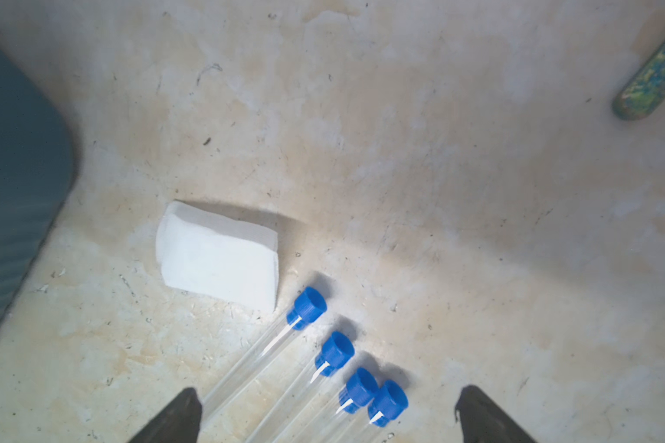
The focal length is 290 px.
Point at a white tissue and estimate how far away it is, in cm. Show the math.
Pixel: (216, 252)
Endpoints: (209, 295), (229, 218)
Size in the image = sqrt((229 - 209)**2 + (295 - 218)**2) = 80 px
Actual size ~ 4.8 cm
Distance = focal length * actual size / size in the image = 290 * 4.8 / 80 = 17.4 cm
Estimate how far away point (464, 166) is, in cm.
13.9
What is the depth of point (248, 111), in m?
0.155
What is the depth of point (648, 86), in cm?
11.7
